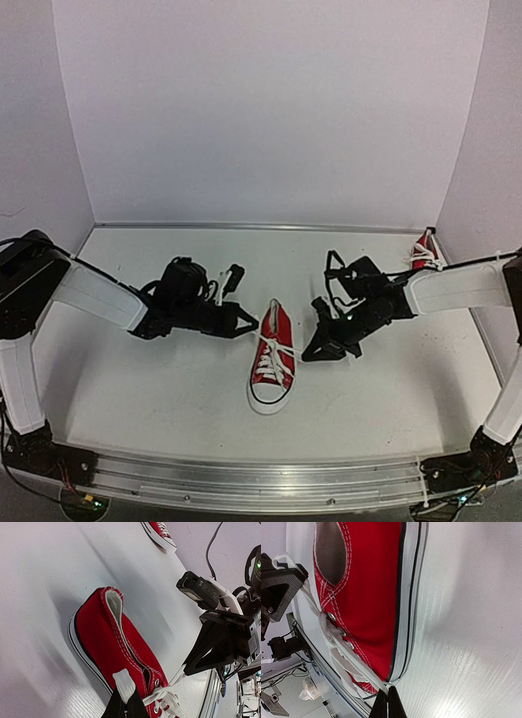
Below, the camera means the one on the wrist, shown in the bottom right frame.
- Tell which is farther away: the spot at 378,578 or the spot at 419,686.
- The spot at 419,686
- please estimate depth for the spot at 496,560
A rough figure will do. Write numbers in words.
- Six centimetres
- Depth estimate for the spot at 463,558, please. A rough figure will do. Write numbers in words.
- Eight centimetres
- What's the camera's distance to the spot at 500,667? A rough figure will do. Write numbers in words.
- Eight centimetres
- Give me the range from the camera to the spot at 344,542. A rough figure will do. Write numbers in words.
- Eight centimetres
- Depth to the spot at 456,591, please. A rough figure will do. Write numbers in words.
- Nine centimetres
